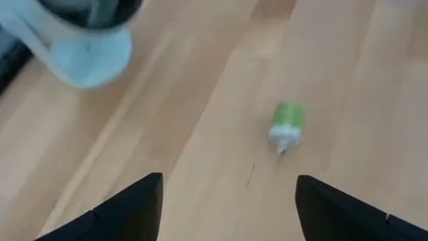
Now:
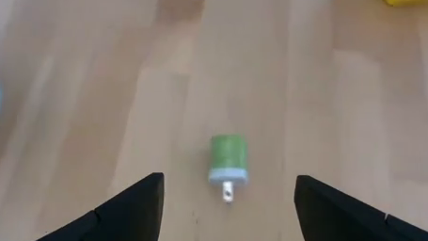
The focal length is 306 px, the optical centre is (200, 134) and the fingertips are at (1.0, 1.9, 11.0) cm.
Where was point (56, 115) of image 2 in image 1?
[166, 73]
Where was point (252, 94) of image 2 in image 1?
[319, 81]
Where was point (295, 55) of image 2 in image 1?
[367, 57]
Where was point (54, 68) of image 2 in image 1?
[171, 40]
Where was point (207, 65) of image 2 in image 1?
[287, 54]
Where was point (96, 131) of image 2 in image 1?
[191, 88]
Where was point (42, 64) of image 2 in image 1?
[164, 36]
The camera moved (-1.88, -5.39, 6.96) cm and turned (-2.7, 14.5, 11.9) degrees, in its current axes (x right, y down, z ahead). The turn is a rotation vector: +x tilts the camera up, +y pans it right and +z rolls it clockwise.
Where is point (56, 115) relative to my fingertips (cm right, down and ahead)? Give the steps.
Same point in image 1: (166, 73)
Lens distortion: small
Without the rotation = (166, 73) rotated by (2.7, -14.5, -11.9) degrees = (68, 71)
Parallax in y = 71 - 115 = -44 px
Pixels from centre = 71 - 134 = -63 px
Depth = (focal length · move down - pixels from centre · move ahead) / parallax = (306 · (-5.39) - (-63) · 6.96) / (-44) = (-1649.34 - (-438.48)) / (-44) = -1210.86 / (-44) = 27.5 cm
Right of the camera = (x - centre x) · depth / focal length = (56 - 200) · 27.5 / 306 = -12.9 cm
Down from the camera = (y - centre y) · depth / focal length = (115 - 134) · 27.5 / 306 = -1.7 cm
Offset = (right, down, depth) - fingertips = (-12.9, -1.7, 27.5) - (1.0, 1.9, 11.0) = (-13.9, -3.6, 16.5) cm
Is that point where the fingertips would close? no
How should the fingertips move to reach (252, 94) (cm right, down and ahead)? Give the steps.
Same point in image 1: (319, 81)
Lens distortion: small
Without the rotation = (319, 81) rotated by (2.7, -14.5, -11.9) degrees = (224, 55)
Parallax in y = 55 - 94 = -39 px
Pixels from centre = 55 - 134 = -79 px
Depth = (focal length · move down - pixels from centre · move ahead) / parallax = (306 · (-5.39) - (-79) · 6.96) / (-39) = (-1649.34 - (-549.84)) / (-39) = -1099.5 / (-39) = 28.2 cm
Right of the camera = (x - centre x) · depth / focal length = (252 - 200) · 28.2 / 306 = 4.8 cm
Down from the camera = (y - centre y) · depth / focal length = (94 - 134) · 28.2 / 306 = -3.7 cm
Offset = (right, down, depth) - fingertips = (4.8, -3.7, 28.2) - (1.0, 1.9, 11.0) = (3.8, -5.6, 17.2) cm
Is that point where the fingertips would close? no
